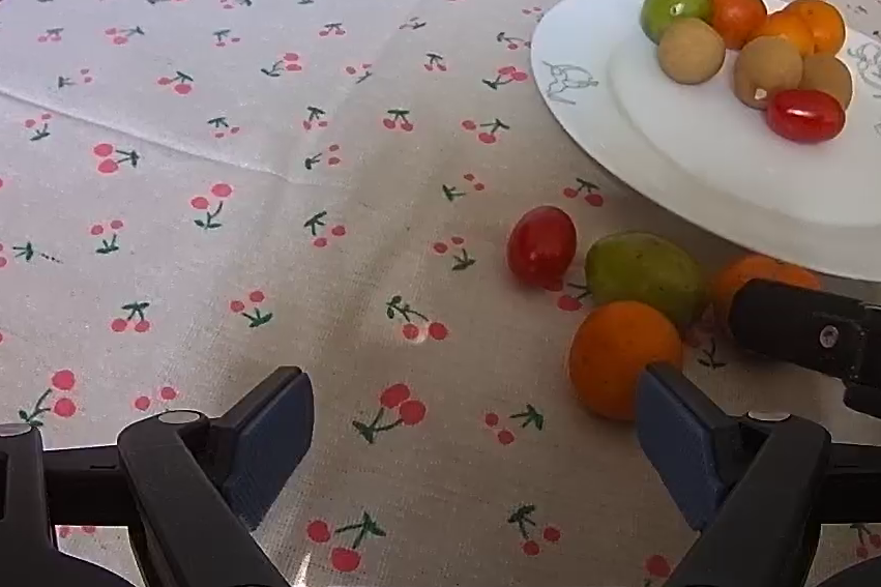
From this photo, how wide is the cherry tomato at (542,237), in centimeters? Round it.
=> I'd estimate 2 centimeters.
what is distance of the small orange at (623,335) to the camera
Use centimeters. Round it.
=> About 18 centimeters.
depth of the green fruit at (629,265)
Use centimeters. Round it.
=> I'd estimate 21 centimeters.
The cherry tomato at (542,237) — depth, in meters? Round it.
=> 0.22 meters from the camera.
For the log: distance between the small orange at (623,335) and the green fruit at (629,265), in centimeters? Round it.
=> ~3 centimeters
